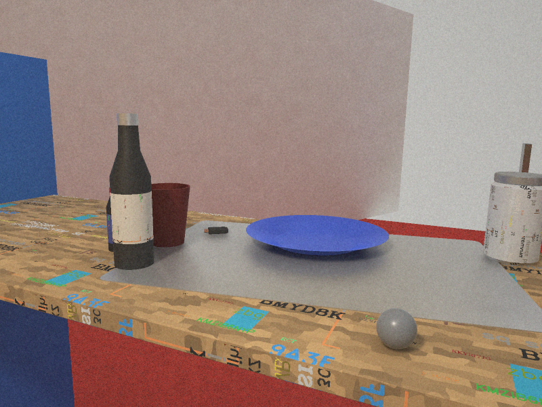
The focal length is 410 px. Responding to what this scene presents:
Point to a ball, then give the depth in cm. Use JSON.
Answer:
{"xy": [396, 328], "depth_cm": 39.9}

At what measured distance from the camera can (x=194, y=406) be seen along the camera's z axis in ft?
5.468

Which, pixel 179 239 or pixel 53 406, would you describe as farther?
pixel 53 406

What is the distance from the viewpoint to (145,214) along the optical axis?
619mm

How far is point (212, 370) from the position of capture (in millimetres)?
1917

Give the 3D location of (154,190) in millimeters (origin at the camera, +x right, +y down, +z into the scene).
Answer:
(-199, -23, 706)

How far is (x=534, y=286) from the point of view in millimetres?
588

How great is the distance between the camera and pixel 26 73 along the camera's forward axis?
1136mm

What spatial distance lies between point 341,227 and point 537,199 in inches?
13.73

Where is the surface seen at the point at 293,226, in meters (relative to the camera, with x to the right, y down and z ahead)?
(0.048, 0.048, 0.869)

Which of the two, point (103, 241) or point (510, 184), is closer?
point (510, 184)

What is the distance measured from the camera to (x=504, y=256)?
675mm

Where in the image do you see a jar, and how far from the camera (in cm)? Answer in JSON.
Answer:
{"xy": [514, 218], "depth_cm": 65.9}

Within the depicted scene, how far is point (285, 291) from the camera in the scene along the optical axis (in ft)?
1.812

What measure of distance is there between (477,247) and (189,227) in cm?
57.2

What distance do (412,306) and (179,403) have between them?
4.805 ft

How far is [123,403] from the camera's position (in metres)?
1.679

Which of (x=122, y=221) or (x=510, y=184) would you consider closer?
(x=122, y=221)

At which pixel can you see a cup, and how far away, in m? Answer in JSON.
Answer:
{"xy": [169, 213], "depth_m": 0.721}

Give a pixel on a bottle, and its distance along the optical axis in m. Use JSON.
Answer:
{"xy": [131, 199], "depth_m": 0.603}

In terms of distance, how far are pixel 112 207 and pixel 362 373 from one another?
426mm
